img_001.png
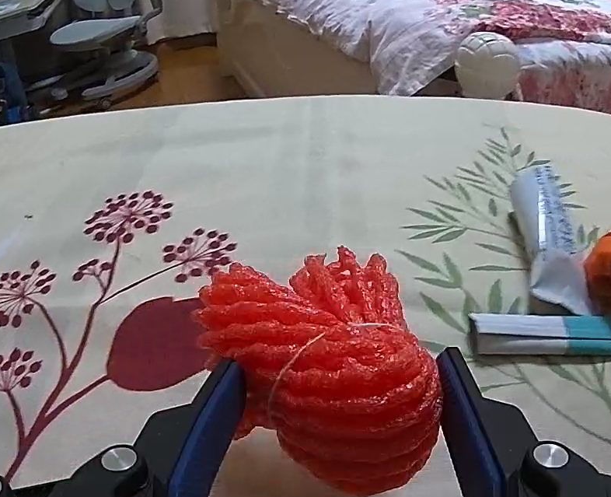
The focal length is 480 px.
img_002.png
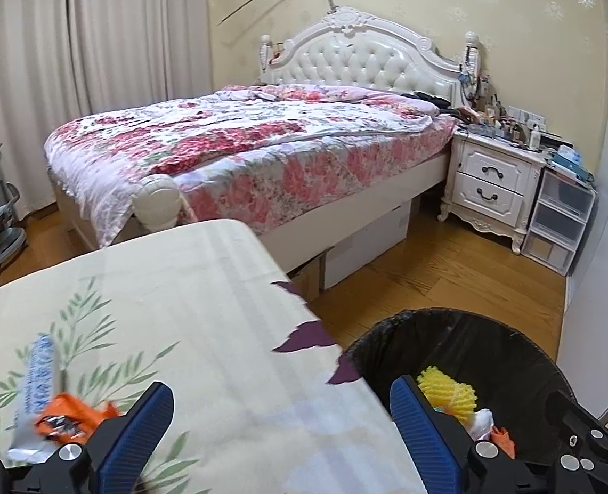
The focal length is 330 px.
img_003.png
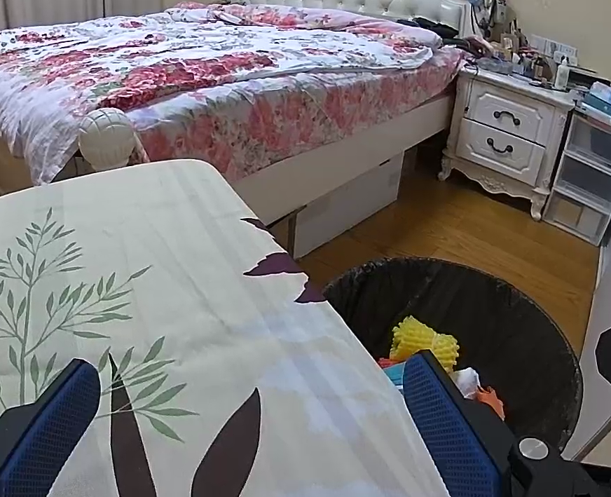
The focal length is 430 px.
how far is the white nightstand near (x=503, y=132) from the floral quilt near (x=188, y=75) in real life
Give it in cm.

Somewhere around 142.5 cm.

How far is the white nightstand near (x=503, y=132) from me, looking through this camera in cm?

Its depth is about 169.5 cm.

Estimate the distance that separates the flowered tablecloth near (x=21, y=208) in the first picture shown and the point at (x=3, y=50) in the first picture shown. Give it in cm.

My estimate is 242.3 cm.

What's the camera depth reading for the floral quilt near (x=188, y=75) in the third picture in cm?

The floral quilt near (x=188, y=75) in the third picture sits about 81.4 cm away.

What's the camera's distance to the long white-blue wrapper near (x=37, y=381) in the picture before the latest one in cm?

14.6 cm from the camera.

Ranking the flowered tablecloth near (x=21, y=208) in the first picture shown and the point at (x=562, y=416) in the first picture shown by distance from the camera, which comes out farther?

The flowered tablecloth near (x=21, y=208) in the first picture shown, I'd say.

